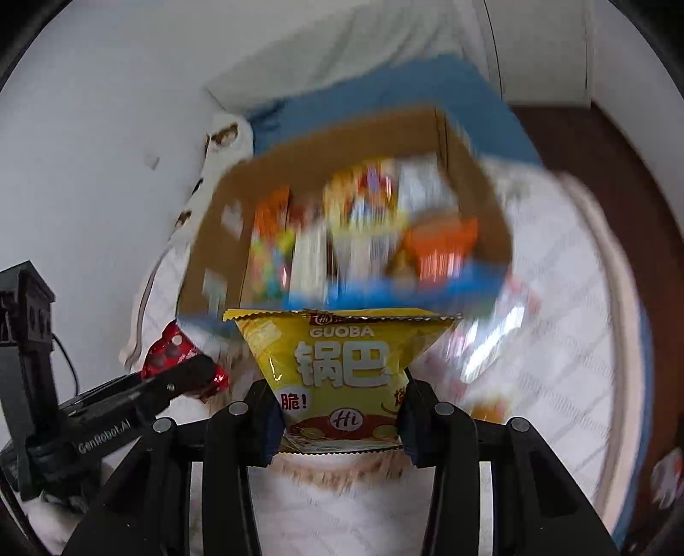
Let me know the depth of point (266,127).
Roughly 49.3 in.

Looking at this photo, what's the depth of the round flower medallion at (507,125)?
I can't see the round flower medallion here.

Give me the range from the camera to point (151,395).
Around 4.0 in.

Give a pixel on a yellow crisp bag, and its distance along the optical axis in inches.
(342,377), 3.5 in

